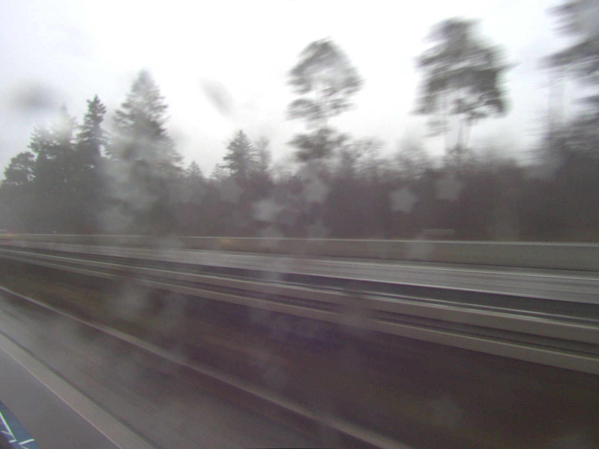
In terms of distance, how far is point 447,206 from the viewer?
94.3ft

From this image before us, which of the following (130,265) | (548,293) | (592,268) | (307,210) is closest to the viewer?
(592,268)

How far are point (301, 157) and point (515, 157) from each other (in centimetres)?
1848

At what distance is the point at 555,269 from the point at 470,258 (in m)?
0.56

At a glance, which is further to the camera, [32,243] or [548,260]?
[32,243]

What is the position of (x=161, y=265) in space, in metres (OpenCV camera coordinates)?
(-2.65, 0.75, 7.11)

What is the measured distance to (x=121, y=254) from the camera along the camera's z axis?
748cm

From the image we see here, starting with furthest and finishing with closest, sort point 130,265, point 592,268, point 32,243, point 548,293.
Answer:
point 32,243, point 130,265, point 548,293, point 592,268

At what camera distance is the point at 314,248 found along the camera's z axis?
4125mm

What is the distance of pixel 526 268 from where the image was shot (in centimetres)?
293

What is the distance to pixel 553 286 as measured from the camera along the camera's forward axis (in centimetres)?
290

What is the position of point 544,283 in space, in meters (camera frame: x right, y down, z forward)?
(1.92, 0.44, 2.95)

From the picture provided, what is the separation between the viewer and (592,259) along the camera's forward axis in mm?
2591

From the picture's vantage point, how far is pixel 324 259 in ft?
13.2

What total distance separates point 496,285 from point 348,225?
1.46 metres

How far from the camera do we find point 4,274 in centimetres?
1051

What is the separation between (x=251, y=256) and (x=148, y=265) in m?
3.51

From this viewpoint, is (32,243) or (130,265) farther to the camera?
(32,243)

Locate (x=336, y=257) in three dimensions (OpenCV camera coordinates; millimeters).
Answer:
(387, 336, 3925)

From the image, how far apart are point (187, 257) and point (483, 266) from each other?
4.29m

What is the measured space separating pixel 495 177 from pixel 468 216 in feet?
14.2

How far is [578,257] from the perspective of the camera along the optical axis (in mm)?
2635
